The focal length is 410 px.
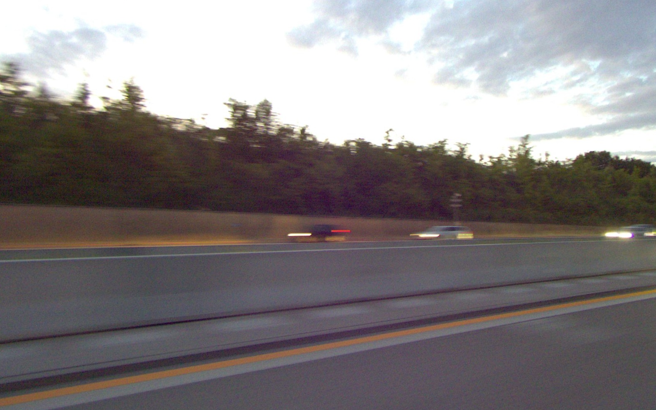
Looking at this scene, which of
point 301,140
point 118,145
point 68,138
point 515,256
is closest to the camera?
point 515,256

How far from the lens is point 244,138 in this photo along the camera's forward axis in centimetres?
4410

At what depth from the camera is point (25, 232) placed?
28.0 m

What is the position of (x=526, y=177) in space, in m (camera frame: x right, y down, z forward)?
(30.59, -4.08, 61.54)

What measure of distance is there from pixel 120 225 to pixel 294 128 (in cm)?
2034

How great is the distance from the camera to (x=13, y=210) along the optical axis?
27814mm

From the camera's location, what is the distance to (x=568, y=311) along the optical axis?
6341 millimetres

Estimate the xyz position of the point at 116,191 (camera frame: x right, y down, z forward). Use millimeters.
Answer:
(-16863, -1025, 33294)

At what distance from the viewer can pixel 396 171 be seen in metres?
47.1

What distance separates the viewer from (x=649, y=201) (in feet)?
236

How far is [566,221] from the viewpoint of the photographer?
57415mm

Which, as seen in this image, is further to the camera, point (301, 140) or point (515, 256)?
point (301, 140)

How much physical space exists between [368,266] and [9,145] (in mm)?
34590

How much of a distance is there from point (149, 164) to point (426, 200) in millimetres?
27983

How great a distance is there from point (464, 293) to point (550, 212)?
5880cm

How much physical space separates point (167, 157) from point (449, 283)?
3158cm

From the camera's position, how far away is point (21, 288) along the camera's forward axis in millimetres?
4599

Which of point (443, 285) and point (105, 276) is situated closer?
point (105, 276)

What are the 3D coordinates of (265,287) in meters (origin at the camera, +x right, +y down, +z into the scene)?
(-0.90, 1.15, 5.92)

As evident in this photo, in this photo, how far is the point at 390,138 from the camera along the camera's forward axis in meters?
56.1

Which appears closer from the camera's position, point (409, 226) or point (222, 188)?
point (222, 188)

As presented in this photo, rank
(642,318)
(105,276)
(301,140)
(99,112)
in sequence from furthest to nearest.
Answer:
(301,140)
(99,112)
(642,318)
(105,276)

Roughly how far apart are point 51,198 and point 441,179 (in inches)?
1606
